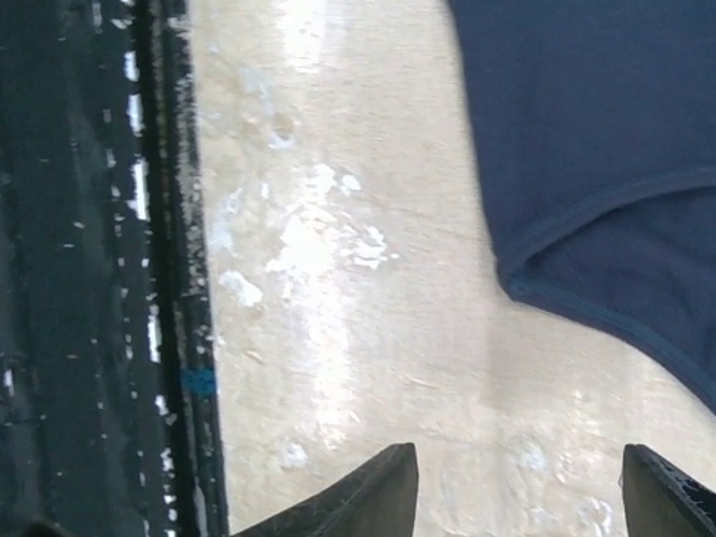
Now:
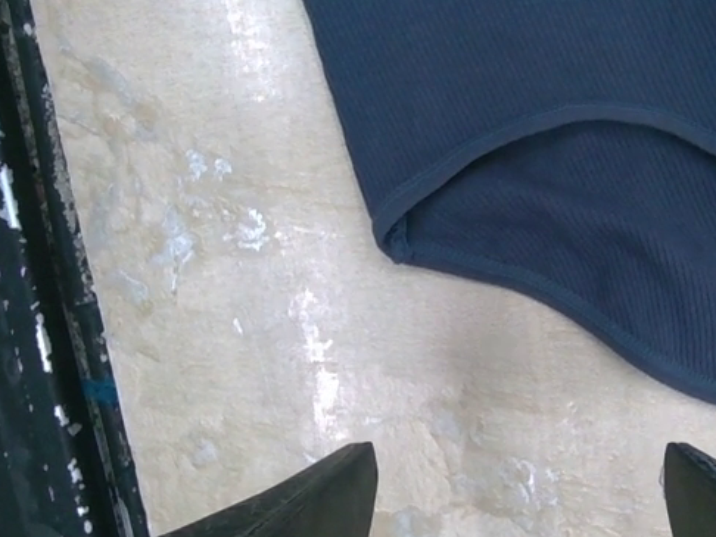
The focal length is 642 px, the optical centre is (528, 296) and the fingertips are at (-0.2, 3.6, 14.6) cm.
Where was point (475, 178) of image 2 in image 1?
[601, 227]
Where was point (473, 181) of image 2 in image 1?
[599, 230]
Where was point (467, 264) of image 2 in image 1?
[580, 308]
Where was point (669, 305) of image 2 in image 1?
out of view
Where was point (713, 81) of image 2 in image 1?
out of view
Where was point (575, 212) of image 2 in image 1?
[693, 271]
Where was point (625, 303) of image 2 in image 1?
out of view
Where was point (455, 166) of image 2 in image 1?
[586, 216]
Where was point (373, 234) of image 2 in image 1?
[494, 269]
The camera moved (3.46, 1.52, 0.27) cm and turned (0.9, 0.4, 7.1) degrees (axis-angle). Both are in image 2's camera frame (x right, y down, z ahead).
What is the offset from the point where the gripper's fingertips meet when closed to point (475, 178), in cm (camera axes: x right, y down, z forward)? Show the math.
In image 1: (601, 227)
Lens distortion: small
With the camera's turn undone = (601, 227) rotated by (-0.9, -0.4, -7.1) degrees = (588, 229)
Shift in x = 588 - 475 = 113 px
Pixels from centre = 588 - 528 = 60 px
Depth = (focal length · move right - pixels from centre · move ahead) / shift = (642 · 3.46 - 60 · 0.27) / 113 = (2221.32 - 16.2) / 113 = 2205.12 / 113 = 19.5 cm
Right of the camera = (x - centre x) · depth / focal length = (475 - 528) · 19.5 / 642 = -1.6 cm
Down from the camera = (y - centre y) · depth / focal length = (178 - 296) · 19.5 / 642 = -3.6 cm
From the fingertips = (right, down, depth) - fingertips = (-1.6, -3.6, 19.5) - (-0.2, 3.6, 14.6) = (-1.4, -7.2, 4.9) cm
Is that point where the fingertips would close? no
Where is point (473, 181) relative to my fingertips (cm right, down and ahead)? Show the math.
In image 1: (599, 230)
Lens distortion: small
With the camera's turn undone = (599, 230) rotated by (-0.9, -0.4, -7.1) degrees = (586, 232)
Shift in x = 586 - 473 = 113 px
Pixels from centre = 586 - 528 = 58 px
Depth = (focal length · move right - pixels from centre · move ahead) / shift = (642 · 3.46 - 58 · 0.27) / 113 = (2221.32 - 15.66) / 113 = 2205.66 / 113 = 19.5 cm
Right of the camera = (x - centre x) · depth / focal length = (473 - 528) · 19.5 / 642 = -1.7 cm
Down from the camera = (y - centre y) · depth / focal length = (181 - 296) · 19.5 / 642 = -3.5 cm
From the fingertips = (right, down, depth) - fingertips = (-1.7, -3.5, 19.5) - (-0.2, 3.6, 14.6) = (-1.5, -7.1, 4.9) cm
Is that point where the fingertips would close? no
